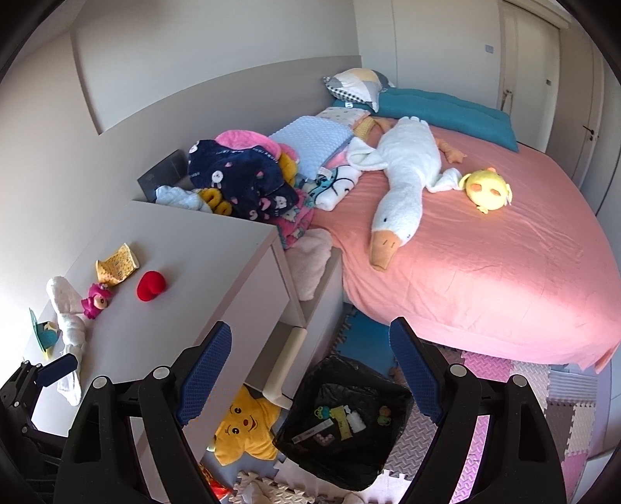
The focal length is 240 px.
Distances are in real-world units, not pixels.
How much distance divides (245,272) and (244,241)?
50 mm

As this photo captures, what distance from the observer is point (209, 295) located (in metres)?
0.271

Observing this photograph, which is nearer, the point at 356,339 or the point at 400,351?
the point at 400,351

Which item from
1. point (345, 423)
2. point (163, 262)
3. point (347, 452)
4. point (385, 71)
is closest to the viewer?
point (163, 262)

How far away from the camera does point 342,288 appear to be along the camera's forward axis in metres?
0.845

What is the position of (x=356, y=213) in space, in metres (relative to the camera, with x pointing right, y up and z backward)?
(0.147, 0.123, -0.744)

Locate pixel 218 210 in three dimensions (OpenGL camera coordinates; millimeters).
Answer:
(-224, 103, -545)

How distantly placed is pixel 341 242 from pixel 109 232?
65.3 cm

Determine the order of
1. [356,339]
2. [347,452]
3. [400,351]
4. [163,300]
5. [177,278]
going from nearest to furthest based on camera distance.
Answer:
[400,351]
[163,300]
[177,278]
[347,452]
[356,339]

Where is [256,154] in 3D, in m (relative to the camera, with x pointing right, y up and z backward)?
(-0.137, 0.249, -0.557)

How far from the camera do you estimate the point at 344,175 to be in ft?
2.674

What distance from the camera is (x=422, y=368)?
0.075 meters

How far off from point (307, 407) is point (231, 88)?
120.6 cm

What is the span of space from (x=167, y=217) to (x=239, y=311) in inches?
10.38

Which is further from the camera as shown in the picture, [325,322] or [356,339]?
[356,339]

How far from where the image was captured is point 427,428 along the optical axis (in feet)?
2.042

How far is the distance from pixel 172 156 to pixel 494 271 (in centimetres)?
103.3

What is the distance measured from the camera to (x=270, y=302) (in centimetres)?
38.6

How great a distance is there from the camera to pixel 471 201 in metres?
0.762

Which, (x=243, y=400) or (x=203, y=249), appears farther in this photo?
(x=243, y=400)

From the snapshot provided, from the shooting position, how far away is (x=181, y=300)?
0.881 ft

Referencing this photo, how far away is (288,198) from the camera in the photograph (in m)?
0.612

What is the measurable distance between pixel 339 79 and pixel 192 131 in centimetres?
121.2
